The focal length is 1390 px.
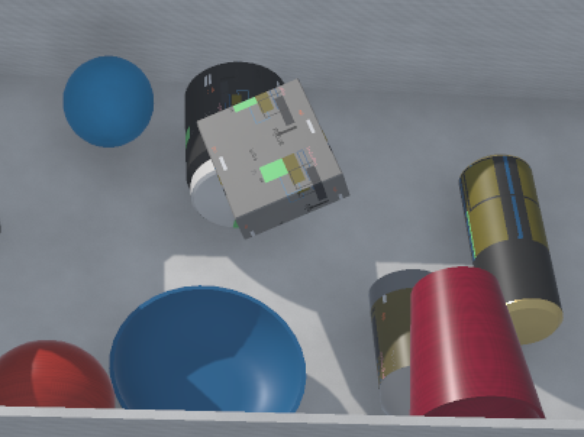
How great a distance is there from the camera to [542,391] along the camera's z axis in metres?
0.951

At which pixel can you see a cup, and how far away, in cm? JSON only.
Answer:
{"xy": [467, 350], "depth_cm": 81.7}

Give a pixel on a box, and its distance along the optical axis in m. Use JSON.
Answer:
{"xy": [273, 159], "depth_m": 0.902}

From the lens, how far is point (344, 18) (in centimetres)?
103.7

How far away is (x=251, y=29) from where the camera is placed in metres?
1.040

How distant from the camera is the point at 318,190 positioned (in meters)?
0.891

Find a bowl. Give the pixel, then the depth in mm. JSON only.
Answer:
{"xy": [206, 355], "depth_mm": 925}

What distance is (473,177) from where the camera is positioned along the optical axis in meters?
1.006

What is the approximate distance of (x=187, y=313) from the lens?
3.041 feet

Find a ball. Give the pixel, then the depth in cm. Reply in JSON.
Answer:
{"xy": [107, 102], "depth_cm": 98.1}
